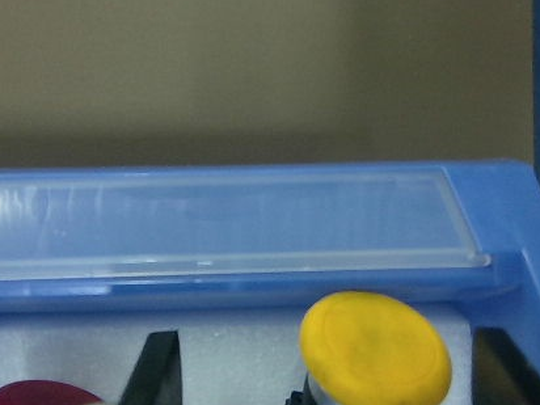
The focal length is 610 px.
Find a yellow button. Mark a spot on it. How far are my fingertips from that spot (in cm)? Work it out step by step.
Where the fingertips would meet: pixel (323, 354), depth: about 16.0 cm
Yellow button: pixel (372, 351), depth: about 14.6 cm
Ahead = object depth - fingertip depth = 14.6 - 16.0 = -1.4 cm
Right of the fingertips: about 1.1 cm
Down from the fingertips: about -0.6 cm
Straight-line distance = sqrt(ahead^2 + right^2 + down^2) = sqrt((-1.4)^2 + 1.1^2 + (-0.6)^2) = 1.9 cm
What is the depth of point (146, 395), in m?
0.120
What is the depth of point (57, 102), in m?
0.226
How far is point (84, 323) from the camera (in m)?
0.201
